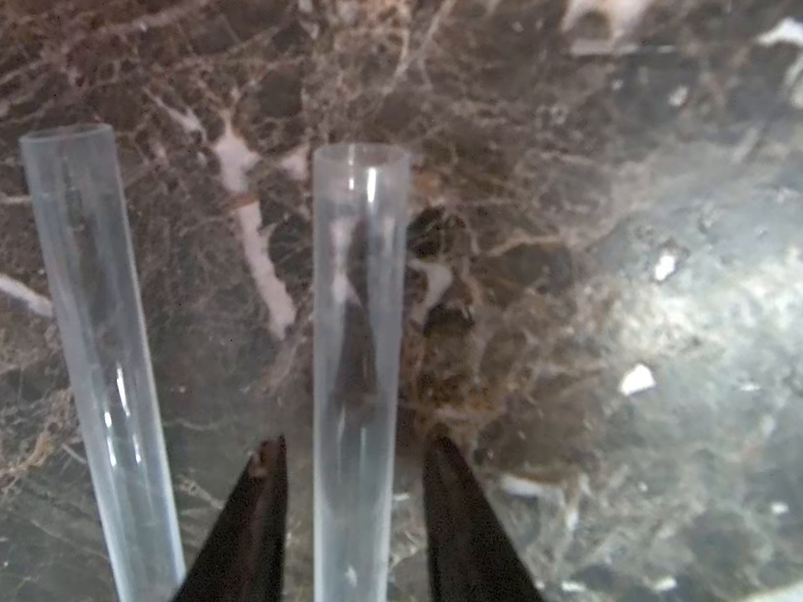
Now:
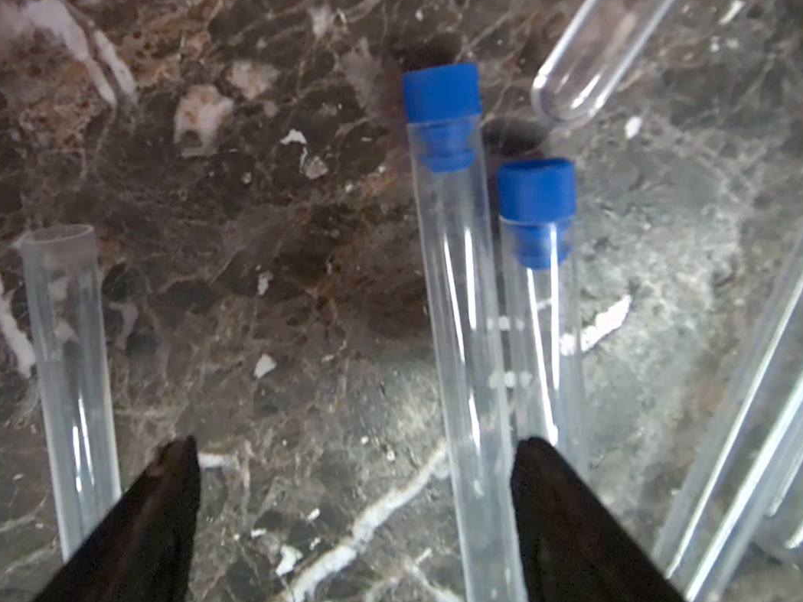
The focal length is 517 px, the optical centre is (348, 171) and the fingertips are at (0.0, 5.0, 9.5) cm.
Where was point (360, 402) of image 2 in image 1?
[788, 458]
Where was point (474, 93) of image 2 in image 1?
out of view
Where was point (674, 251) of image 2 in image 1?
out of view
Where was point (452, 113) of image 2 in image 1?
out of view
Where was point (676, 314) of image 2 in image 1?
out of view
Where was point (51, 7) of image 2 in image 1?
out of view
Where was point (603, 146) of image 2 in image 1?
out of view
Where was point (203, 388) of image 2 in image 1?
[532, 394]
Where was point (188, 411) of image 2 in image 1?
[503, 420]
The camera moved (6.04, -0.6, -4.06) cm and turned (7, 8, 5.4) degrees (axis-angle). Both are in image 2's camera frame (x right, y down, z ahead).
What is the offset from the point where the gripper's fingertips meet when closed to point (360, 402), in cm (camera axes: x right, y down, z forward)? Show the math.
Same point in image 1: (788, 458)
Lens distortion: small
Without the rotation = (788, 458) rotated by (-7, -8, -5.4) degrees = (726, 471)
Parallax in x = 726 - 360 = 366 px
Pixels from centre = 726 - 348 = 378 px
Depth = (focal length × move right - pixels from centre × move ahead) / parallax = (517 × 6.04 - 378 × (-4.06)) / 366 = (3122.68 - (-1534.68)) / 366 = 4657.36 / 366 = 12.7 cm
Right of the camera ≈ 0.3 cm
Down from the camera ≈ 5.3 cm
Offset = (right, down, depth) - fingertips = (0.3, 5.3, 12.7) - (0.0, 5.0, 9.5) = (0.3, 0.3, 3.2) cm
Would closing now pinch that exact spot? no
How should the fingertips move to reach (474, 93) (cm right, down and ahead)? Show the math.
Same point in image 1: out of view, so can't triangulate
Depth by eye ≈ 10.4 cm
Right of the camera = (x - centre x) × depth / focal length = (474 - 348) × 10.4 / 517 = 2.5 cm
Down from the camera = (y - centre y) × depth / focal length = (93 - 171) × 10.4 / 517 = -1.6 cm
Offset = (right, down, depth) - fingertips = (2.5, -1.6, 10.4) - (0.0, 5.0, 9.5) = (2.5, -6.6, 0.9) cm
Would closing now pinch that exact spot? no
